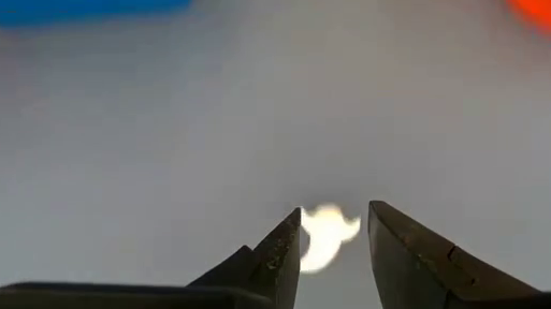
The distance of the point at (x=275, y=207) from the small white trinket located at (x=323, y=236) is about 2.6 centimeters.
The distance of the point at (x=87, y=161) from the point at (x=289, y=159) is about 9.1 centimeters.
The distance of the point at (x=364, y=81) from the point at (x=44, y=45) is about 14.7 centimeters.
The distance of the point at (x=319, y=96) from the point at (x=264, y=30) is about 4.0 centimeters.
